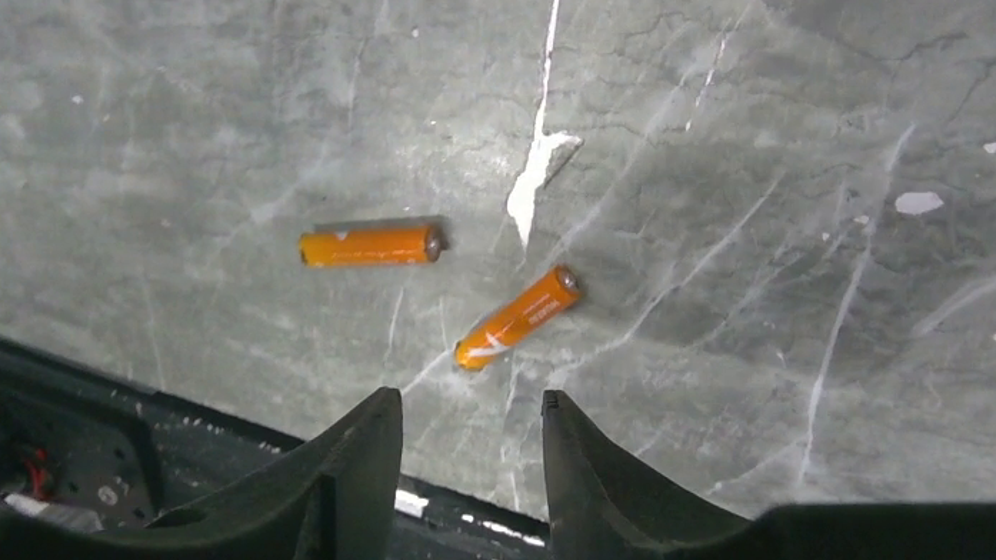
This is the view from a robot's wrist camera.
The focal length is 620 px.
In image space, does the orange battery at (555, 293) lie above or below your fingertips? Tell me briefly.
In the picture, the orange battery at (555, 293) is above the fingertips.
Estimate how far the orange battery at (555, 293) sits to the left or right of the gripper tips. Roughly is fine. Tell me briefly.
0.02 m to the right or so.
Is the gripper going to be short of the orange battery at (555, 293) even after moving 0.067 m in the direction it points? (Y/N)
N.
